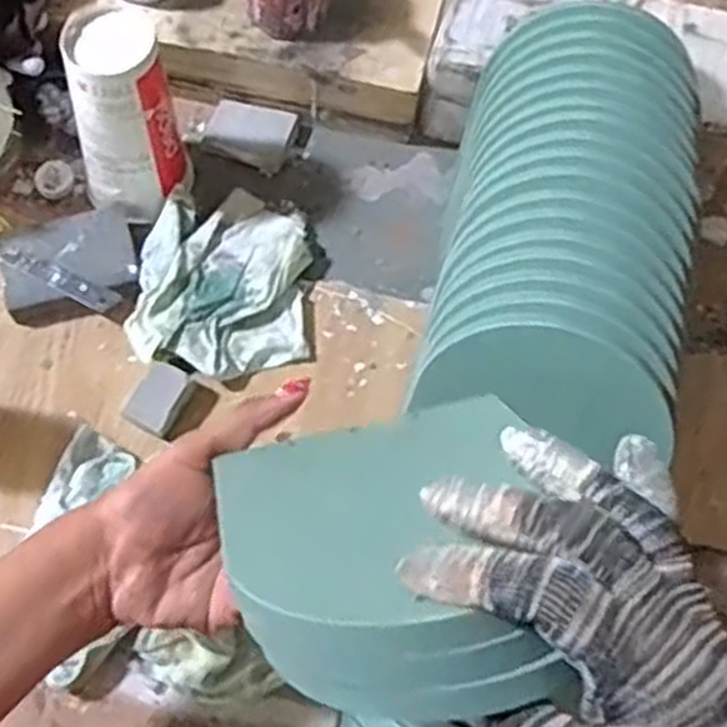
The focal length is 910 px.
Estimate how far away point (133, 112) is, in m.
0.613
